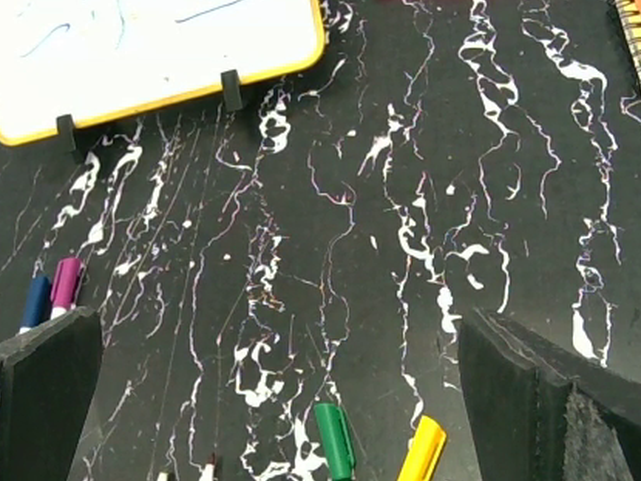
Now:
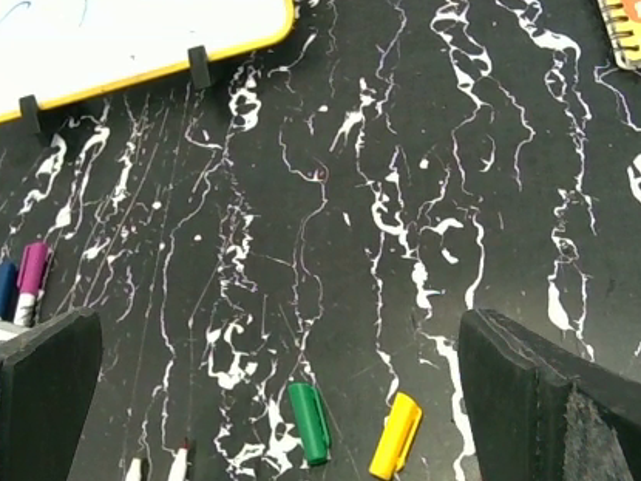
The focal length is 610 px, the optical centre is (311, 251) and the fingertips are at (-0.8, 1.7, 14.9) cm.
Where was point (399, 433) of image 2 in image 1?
[423, 456]
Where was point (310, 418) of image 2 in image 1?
[335, 438]
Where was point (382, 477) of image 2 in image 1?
out of view
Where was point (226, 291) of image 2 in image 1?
[254, 310]
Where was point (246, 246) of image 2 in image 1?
[274, 267]
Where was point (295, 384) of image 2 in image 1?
[321, 404]
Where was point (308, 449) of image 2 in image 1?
[333, 468]
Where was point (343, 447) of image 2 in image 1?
[367, 468]
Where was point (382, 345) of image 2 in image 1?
[407, 368]
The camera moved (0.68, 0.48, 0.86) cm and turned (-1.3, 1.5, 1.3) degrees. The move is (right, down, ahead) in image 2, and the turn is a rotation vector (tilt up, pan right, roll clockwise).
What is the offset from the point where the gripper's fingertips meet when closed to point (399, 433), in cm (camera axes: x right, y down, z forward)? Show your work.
In image 1: (423, 456)
Lens distortion: small
Without the rotation = (423, 456) rotated by (1.3, -1.5, -1.3) degrees = (410, 437)
Disparity in x = 410 - 399 = 11 px
Pixels from centre = 410 - 311 = 99 px
Depth = (focal length × move right - pixels from centre × move ahead) / disparity = (610 × 0.68 - 99 × 0.86) / 11 = (414.8 - 85.14) / 11 = 329.66 / 11 = 30.0 cm
Right of the camera = (x - centre x) × depth / focal length = (399 - 311) × 30.0 / 610 = 4.3 cm
Down from the camera = (y - centre y) × depth / focal length = (433 - 251) × 30.0 / 610 = 9.0 cm
From the fingertips = (right, down, depth) - fingertips = (4.3, 9.0, 30.0) - (-0.8, 1.7, 14.9) = (5.1, 7.3, 15.1) cm
Is that point where the fingertips would close? no
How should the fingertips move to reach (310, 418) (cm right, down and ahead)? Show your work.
In image 1: (335, 438)
Lens distortion: small
Without the rotation = (335, 438) rotated by (1.3, -1.5, -1.3) degrees = (323, 422)
Disparity in x = 323 - 310 = 13 px
Pixels from centre = 323 - 311 = 12 px
Depth = (focal length × move right - pixels from centre × move ahead) / disparity = (610 × 0.68 - 12 × 0.86) / 13 = (414.8 - 10.32) / 13 = 404.48 / 13 = 31.1 cm
Right of the camera = (x - centre x) × depth / focal length = (310 - 311) × 31.1 / 610 = -0.1 cm
Down from the camera = (y - centre y) × depth / focal length = (418 - 251) × 31.1 / 610 = 8.5 cm
From the fingertips = (right, down, depth) - fingertips = (-0.1, 8.5, 31.1) - (-0.8, 1.7, 14.9) = (0.7, 6.8, 16.2) cm
Is that point where the fingertips would close? no
